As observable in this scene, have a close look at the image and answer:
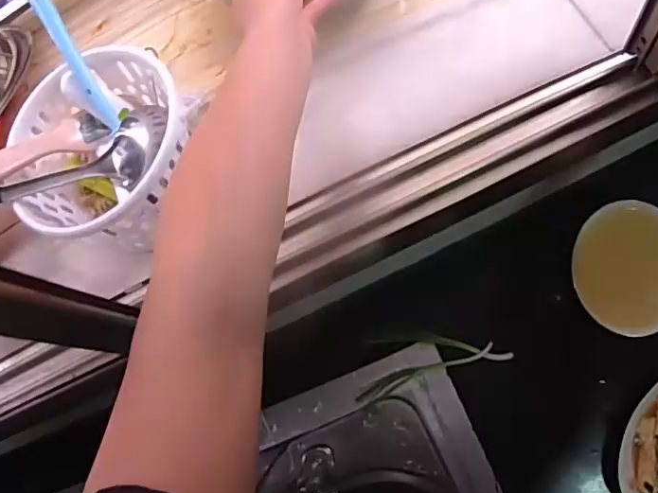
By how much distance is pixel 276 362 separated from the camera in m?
0.687

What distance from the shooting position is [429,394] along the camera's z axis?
64.9cm

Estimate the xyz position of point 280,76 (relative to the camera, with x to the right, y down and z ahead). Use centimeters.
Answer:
(-3.2, -11.1, 36.8)

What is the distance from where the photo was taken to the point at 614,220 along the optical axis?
530 mm

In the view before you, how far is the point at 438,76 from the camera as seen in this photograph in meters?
0.533

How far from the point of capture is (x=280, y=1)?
0.404 meters

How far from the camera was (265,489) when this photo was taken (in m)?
0.660

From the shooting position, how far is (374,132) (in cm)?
52.8

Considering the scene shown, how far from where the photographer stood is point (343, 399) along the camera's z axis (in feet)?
2.181

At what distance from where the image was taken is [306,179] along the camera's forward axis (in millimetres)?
532

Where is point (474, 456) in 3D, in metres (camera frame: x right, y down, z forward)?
(0.164, 0.236, 0.613)

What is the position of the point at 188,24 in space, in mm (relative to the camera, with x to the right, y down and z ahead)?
(-164, -259, 631)
